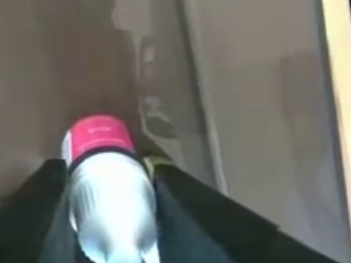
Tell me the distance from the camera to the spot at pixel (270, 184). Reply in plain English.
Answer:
The depth of the spot at pixel (270, 184) is 0.164 m.
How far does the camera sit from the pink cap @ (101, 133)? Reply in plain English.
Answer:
The camera's distance to the pink cap @ (101, 133) comes out to 0.113 m.
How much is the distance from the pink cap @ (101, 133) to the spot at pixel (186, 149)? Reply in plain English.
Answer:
Going straight from the pink cap @ (101, 133) to the spot at pixel (186, 149) covers 0.045 m.
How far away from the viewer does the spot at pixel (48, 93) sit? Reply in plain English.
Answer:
The distance from the camera to the spot at pixel (48, 93) is 0.138 m.
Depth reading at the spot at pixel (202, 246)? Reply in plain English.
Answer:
In this image, the depth of the spot at pixel (202, 246) is roughly 0.081 m.
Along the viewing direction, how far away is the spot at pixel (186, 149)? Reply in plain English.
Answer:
The camera sees the spot at pixel (186, 149) at a depth of 0.154 m.
